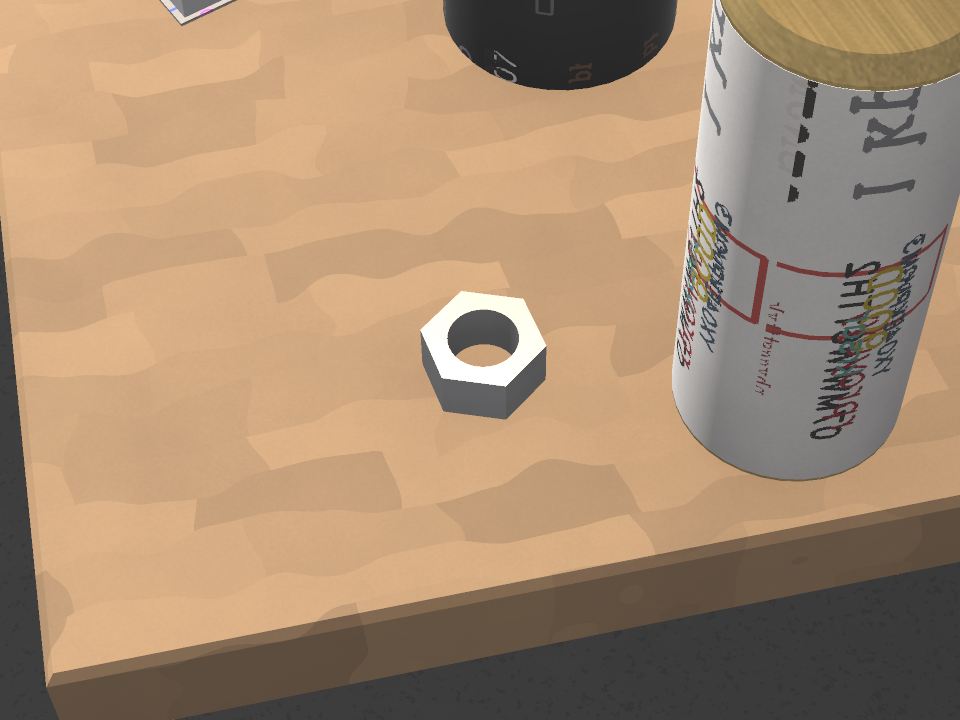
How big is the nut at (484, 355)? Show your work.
True size ≈ 2.9 cm
Opposite edges: (421, 347), (545, 363)
Size in the image = sqrt((545 - 421)^2 + (363 - 347)^2) = 125 px
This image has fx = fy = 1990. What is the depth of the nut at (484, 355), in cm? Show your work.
Distance from the camera = focal length * true size / size in the image = 1990 * 2.9 / 125 = 46.2 cm
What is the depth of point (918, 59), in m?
0.345
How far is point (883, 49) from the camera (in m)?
0.345
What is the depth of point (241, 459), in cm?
45.6
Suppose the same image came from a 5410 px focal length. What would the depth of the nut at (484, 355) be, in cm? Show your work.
Distance from the camera = focal length * true size / size in the image = 5410 * 2.9 / 125 = 125.5 cm
